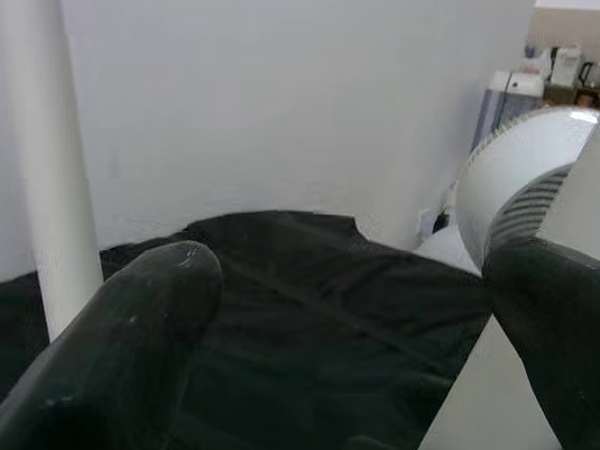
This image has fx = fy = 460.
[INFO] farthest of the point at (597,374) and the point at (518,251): the point at (518,251)
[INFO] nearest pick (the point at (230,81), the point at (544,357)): the point at (544,357)
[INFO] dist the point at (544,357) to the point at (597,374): 12 mm
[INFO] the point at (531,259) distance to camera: 85 mm
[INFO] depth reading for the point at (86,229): 246 mm
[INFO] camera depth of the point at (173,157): 557 mm
